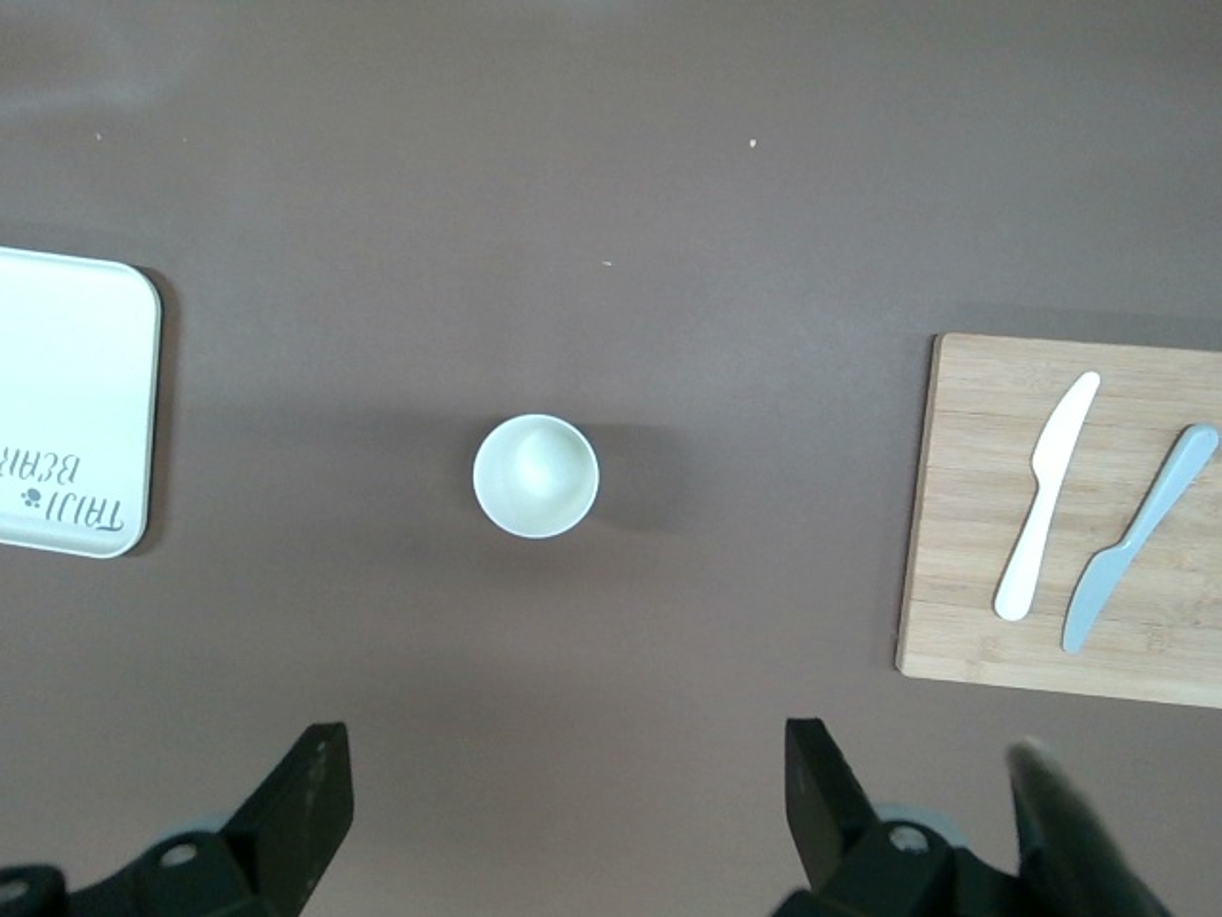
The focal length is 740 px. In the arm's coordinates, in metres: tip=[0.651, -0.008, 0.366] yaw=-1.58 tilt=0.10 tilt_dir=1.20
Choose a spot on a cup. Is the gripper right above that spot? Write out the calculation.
Cup: pixel (537, 467)
Where the gripper would land: (643, 502)
Gap right in the image ≈ -0.076 m
Gap up in the image ≈ 0.026 m
Image right, in the arm's axes = (cos(yaw), sin(yaw)) = (cos(-1.58), sin(-1.58)) = (-0.009, -1.000)
Image up, in the arm's axes = (-sin(yaw), cos(yaw)) = (1.000, -0.009)
Move = gap right × image right + gap up × image up = -0.076 × (-0.009, -1.000) + 0.026 × (1.000, -0.009) = (0.027, 0.076) m
Target = tip + move = (0.651, -0.008) + (0.027, 0.076) = (0.678, 0.068) m
Distance to move = √(0.027² + 0.076²) = 0.081 m
Lined up (within 0.02 m)? 0.081 ≥ 0.02, so no
